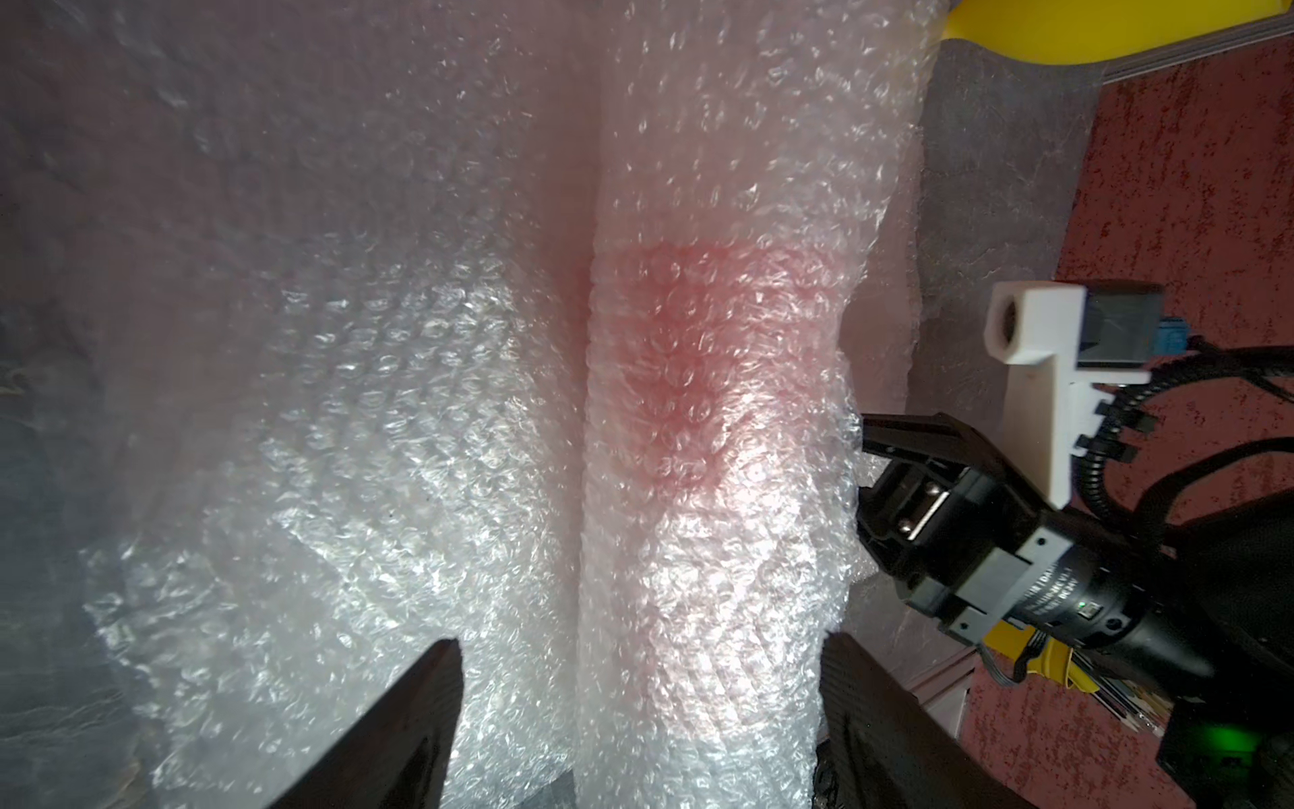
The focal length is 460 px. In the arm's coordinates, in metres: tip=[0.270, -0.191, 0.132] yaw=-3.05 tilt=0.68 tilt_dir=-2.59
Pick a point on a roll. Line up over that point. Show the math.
Roll: at (700, 561)
Where the gripper would land: (487, 498)
Gap right in the picture: about 0.038 m
Gap up in the picture: about -0.002 m
Picture right, in the arm's axes = (cos(yaw), sin(yaw)) = (cos(-3.05), sin(-3.05)) = (-0.996, -0.091)
Picture up, in the arm's axes = (-sin(yaw), cos(yaw)) = (0.091, -0.996)
Move = gap right * picture right + gap up * picture up = 0.038 * (-0.996, -0.091) + (-0.002) * (0.091, -0.996) = (-0.038, -0.001) m
Target = tip + move = (0.270, -0.191) + (-0.038, -0.001) = (0.232, -0.192) m
Distance to move = sqrt((-0.038)^2 + (-0.001)^2) = 0.038 m
Already lined up (within 0.02 m)? 0.038 >= 0.02, so no
